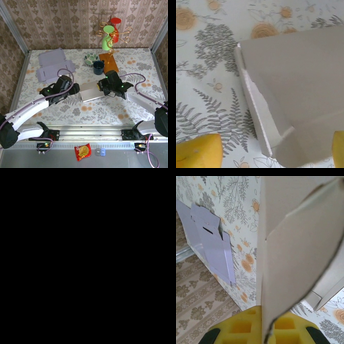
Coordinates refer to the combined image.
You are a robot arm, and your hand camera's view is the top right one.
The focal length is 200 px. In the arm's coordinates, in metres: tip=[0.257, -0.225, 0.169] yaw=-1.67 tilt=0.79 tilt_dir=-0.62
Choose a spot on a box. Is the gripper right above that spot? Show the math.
Box: at (339, 85)
Where the gripper would land: (216, 125)
Offset right in the picture ≈ 0.087 m
Offset up in the picture ≈ 0.037 m
Picture right, in the arm's axes = (cos(yaw), sin(yaw)) = (cos(-1.67), sin(-1.67)) = (-0.099, -0.995)
Picture up, in the arm's axes = (-sin(yaw), cos(yaw)) = (0.995, -0.099)
Move = offset right × picture right + offset up × picture up = 0.087 × (-0.099, -0.995) + 0.037 × (0.995, -0.099) = (0.028, -0.090) m
Goal = tip + move = (0.257, -0.225) + (0.028, -0.090) = (0.285, -0.315) m
Distance to move = √(0.028² + (-0.090)²) = 0.094 m
Lined up (within 0.02 m)? 0.094 ≥ 0.02, so no
